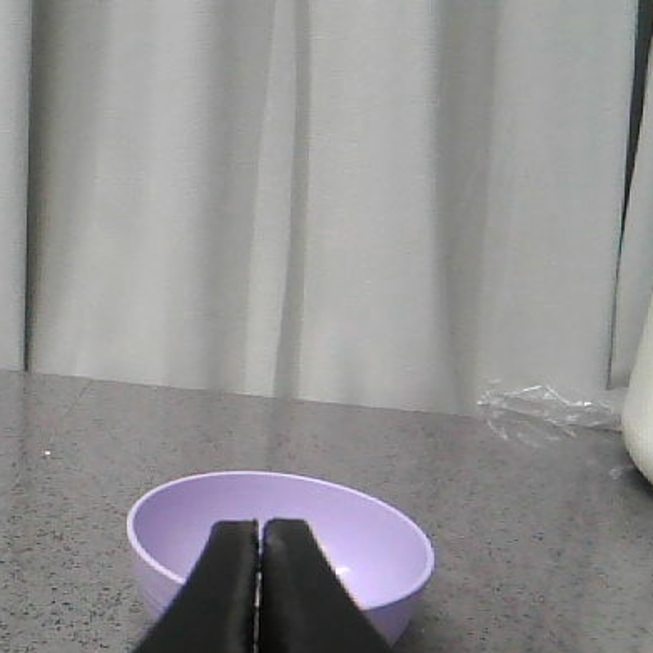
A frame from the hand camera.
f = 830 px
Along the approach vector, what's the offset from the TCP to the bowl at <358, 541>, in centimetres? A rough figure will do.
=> 25
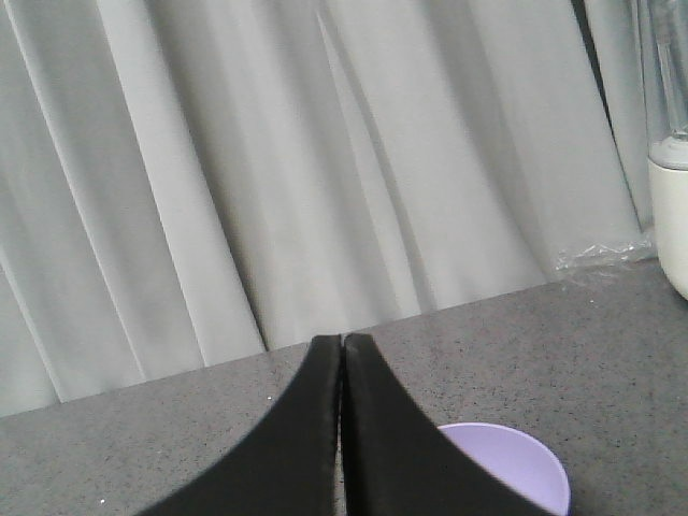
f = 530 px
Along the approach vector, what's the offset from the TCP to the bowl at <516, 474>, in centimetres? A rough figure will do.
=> 19
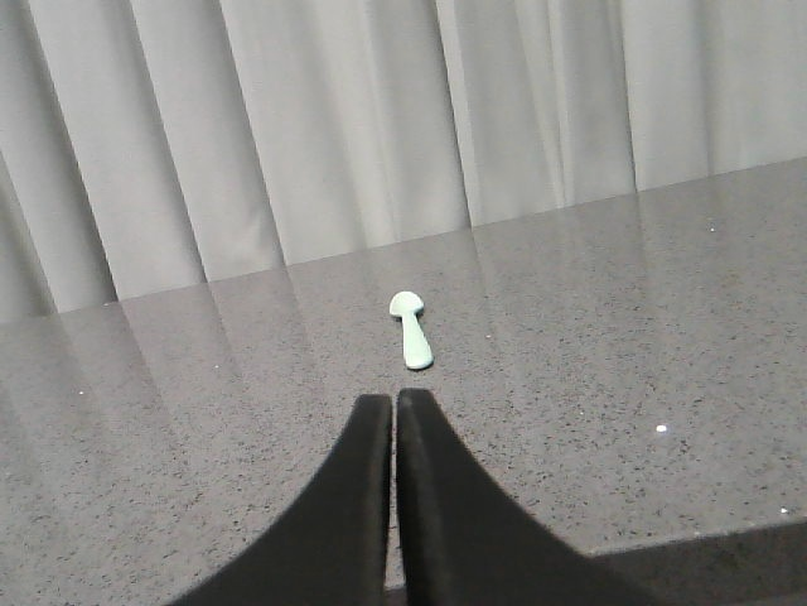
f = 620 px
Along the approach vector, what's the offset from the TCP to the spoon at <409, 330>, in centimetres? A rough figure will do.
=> 38
